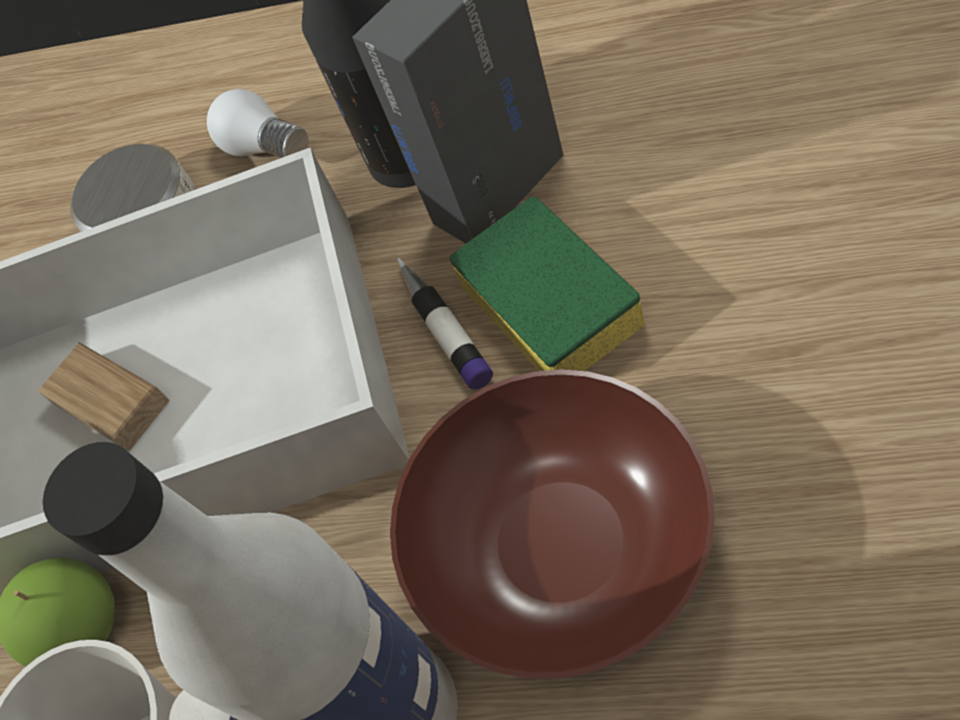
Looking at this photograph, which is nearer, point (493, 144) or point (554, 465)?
point (554, 465)

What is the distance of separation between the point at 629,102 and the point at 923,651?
1.329ft

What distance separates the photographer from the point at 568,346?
61.8cm

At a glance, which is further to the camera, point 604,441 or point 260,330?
point 260,330

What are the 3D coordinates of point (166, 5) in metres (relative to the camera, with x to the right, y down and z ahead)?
(-0.576, -0.652, 1.972)

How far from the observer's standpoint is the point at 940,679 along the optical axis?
20.38 inches

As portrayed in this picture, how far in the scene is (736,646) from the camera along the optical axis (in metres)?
0.547

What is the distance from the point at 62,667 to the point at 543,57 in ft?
1.695

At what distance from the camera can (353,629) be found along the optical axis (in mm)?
419

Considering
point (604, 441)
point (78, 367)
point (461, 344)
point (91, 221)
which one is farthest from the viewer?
point (91, 221)

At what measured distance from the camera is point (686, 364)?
633mm

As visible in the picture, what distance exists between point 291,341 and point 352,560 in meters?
0.161

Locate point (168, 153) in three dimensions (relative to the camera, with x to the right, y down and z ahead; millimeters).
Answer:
(-225, -149, 774)

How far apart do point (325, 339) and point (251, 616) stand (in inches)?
13.36

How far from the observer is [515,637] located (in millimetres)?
560

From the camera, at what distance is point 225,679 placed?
0.386m

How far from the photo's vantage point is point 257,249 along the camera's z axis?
74.2 cm
